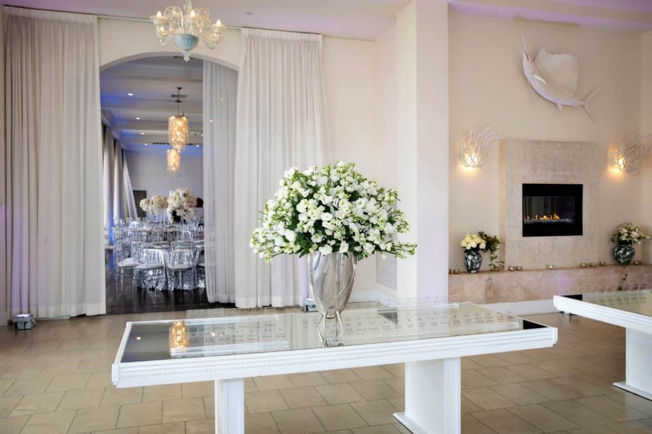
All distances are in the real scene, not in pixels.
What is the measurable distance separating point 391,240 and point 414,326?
1.55ft

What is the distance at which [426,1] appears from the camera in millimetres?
6309

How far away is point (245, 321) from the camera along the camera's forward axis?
9.81 ft

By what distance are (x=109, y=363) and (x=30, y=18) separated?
4337 millimetres

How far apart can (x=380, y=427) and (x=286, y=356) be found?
1429mm

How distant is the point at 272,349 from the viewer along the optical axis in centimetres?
247

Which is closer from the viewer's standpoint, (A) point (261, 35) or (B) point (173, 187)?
(A) point (261, 35)

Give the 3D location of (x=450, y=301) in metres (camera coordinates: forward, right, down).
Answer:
(3.42, 0.78, 0.53)

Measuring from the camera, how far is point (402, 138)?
6.62 metres

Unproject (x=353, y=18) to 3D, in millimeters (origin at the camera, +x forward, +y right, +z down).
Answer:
(6879, 343, -2512)

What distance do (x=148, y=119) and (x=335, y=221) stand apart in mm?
12622

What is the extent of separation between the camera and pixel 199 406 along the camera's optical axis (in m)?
3.91

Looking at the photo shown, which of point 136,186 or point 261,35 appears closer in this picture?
point 261,35

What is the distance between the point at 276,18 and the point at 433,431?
17.8 feet

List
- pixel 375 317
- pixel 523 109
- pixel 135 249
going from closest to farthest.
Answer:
pixel 375 317 < pixel 523 109 < pixel 135 249

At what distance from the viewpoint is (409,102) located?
645 cm

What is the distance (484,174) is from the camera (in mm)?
7066

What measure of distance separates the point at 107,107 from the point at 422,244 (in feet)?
28.9

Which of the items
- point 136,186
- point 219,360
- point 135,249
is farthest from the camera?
point 136,186

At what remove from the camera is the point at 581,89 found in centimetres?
749

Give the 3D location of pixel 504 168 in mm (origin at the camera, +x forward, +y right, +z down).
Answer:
(6988, 2298, -618)

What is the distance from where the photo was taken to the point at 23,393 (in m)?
4.13

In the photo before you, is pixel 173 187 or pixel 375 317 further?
pixel 173 187
